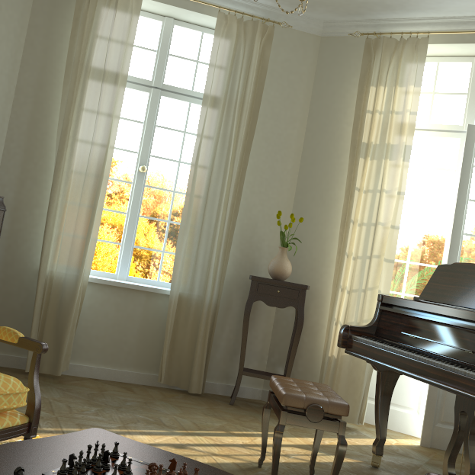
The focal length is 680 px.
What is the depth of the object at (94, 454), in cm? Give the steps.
Edge pixels: (98, 440), (89, 467)
Physical size: about 8.5 cm
Apparent size = sqrt((98 - 89)^2 + (467 - 440)^2) = 28 px
Distance from the camera = focal length * physical size / apparent size = 680 * 8.5 / 28 = 206.4 cm
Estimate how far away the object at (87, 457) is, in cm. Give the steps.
Edge pixels: (88, 444), (87, 469)
Physical size: about 7.3 cm
Apparent size = sqrt((88 - 87)^2 + (469 - 444)^2) = 25 px
Distance from the camera = focal length * physical size / apparent size = 680 * 7.3 / 25 = 198.6 cm
